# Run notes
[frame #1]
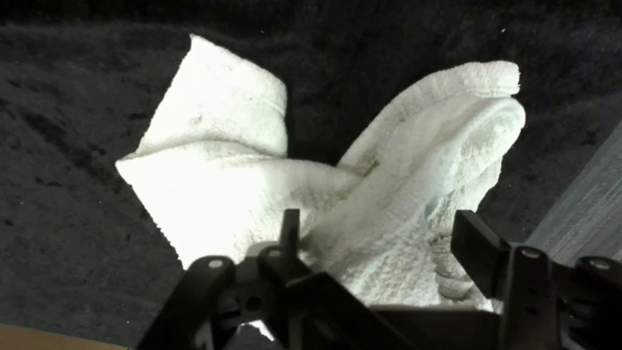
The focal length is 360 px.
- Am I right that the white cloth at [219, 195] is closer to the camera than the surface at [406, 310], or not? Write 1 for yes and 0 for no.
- 0
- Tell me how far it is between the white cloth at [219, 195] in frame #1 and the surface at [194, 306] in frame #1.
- around 9 cm
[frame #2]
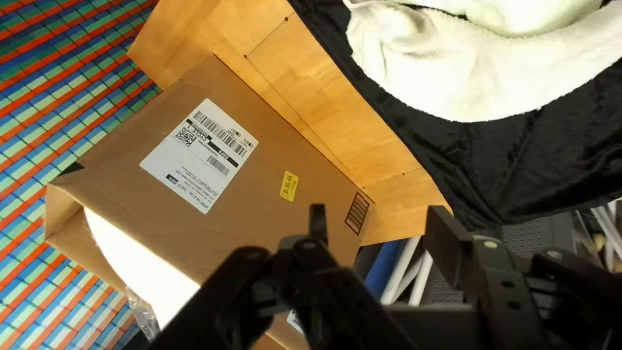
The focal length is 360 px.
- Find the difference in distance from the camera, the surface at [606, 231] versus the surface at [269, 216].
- around 80 cm
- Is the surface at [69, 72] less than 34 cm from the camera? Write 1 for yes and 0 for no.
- 0
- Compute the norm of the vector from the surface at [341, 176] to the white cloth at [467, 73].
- around 31 cm
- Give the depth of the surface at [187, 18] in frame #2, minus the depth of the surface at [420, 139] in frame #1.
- 40 cm
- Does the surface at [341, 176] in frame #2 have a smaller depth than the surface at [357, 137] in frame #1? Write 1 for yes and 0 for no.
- 0
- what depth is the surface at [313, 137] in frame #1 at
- around 20 cm
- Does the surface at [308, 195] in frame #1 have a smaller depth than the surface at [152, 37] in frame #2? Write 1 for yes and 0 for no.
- 1
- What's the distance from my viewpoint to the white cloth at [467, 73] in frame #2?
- around 38 cm
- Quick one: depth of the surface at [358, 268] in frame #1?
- around 13 cm
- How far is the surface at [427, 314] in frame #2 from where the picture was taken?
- around 9 cm
